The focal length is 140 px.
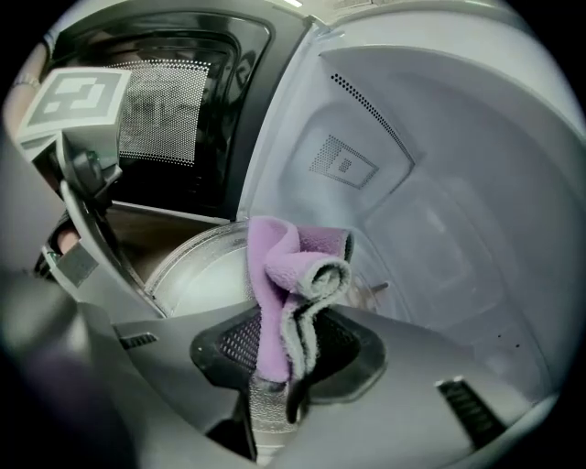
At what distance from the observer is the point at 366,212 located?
281mm

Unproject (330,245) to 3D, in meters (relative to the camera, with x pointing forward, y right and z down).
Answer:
(0.104, 0.029, 0.009)

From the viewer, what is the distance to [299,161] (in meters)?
0.17

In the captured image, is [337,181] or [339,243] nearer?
[339,243]

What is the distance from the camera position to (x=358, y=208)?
273mm

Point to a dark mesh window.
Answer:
(170, 118)

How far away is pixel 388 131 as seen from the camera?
0.13 meters

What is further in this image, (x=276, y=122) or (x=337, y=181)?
(x=337, y=181)

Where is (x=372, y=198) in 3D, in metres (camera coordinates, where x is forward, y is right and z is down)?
(0.260, 0.163, -0.073)

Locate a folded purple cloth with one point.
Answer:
(288, 278)

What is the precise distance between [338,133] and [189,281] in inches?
8.98

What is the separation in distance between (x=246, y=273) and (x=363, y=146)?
0.739 feet

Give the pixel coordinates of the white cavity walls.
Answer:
(439, 182)

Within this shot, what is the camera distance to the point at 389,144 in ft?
0.49

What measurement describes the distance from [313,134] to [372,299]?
23.6cm

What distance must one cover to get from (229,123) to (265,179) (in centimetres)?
6.7

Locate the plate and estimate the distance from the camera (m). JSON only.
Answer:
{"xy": [197, 269], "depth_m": 0.112}

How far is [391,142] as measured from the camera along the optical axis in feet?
0.48

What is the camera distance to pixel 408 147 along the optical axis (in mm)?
153

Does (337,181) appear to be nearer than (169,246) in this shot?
No

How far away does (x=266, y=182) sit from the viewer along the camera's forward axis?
14.9 centimetres
